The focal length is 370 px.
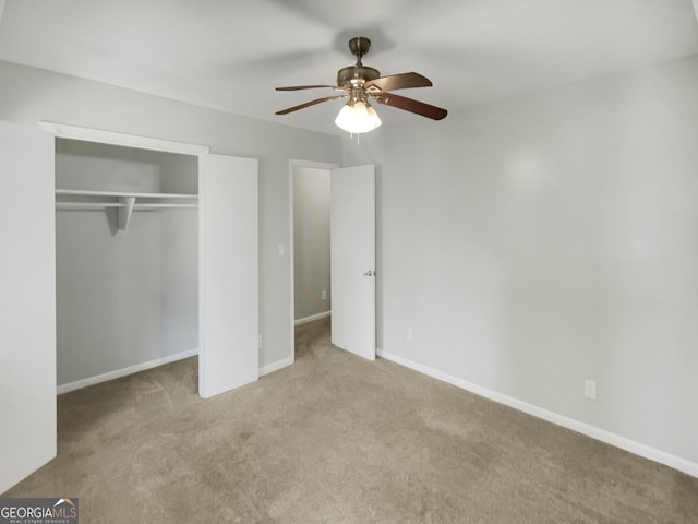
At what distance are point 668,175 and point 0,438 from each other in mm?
4115

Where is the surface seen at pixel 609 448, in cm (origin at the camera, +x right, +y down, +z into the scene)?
(172, 123, 242)

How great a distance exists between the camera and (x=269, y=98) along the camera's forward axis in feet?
9.44

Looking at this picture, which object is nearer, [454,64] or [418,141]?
[454,64]

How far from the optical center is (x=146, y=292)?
363 centimetres

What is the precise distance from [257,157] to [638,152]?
2915 millimetres

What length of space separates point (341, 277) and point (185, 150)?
6.69 ft

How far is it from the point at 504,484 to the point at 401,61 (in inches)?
99.8

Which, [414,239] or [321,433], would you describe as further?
[414,239]

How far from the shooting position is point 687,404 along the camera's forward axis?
2.19 m

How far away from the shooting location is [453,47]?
202 centimetres

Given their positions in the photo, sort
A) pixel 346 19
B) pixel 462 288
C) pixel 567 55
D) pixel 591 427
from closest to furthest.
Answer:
pixel 346 19
pixel 567 55
pixel 591 427
pixel 462 288

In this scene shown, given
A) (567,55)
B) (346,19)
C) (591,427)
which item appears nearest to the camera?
(346,19)

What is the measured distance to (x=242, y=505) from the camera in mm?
1938

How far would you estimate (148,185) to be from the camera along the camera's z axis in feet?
11.9

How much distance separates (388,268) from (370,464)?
6.56 feet

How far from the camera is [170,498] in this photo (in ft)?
6.51

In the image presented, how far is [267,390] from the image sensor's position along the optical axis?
3.26 metres

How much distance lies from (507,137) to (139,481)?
341cm

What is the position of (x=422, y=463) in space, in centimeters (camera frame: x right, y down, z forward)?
(46, 124, 227)

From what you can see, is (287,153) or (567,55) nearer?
(567,55)

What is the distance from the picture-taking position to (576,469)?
2.20m

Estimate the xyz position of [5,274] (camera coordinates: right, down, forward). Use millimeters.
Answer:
(-1923, 70, 2055)
